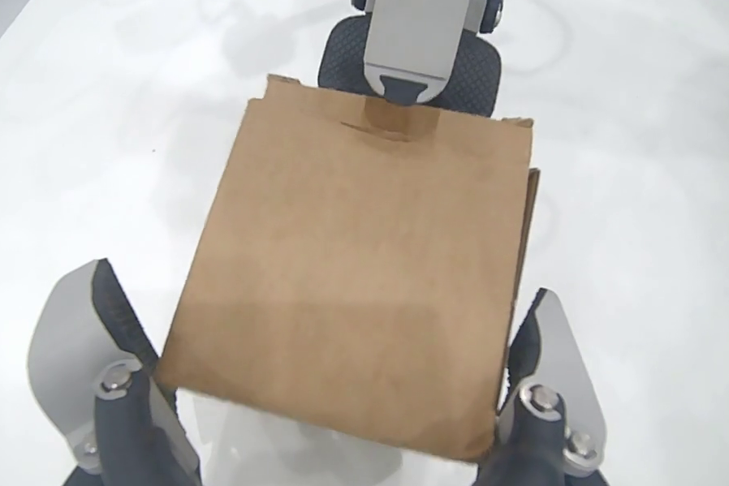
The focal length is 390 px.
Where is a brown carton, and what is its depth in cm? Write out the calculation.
Location: (350, 292)
Edges: (200, 239), (516, 293)
Apparent size = sqrt((516 - 200)^2 + (293 - 239)^2) = 321 px
Physical size ≈ 8.7 cm
Distance = focal length * physical size / apparent size = 390 * 8.7 / 321 = 10.6 cm
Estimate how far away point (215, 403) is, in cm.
16.4
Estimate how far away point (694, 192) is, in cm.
20.6
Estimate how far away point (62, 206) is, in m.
0.192
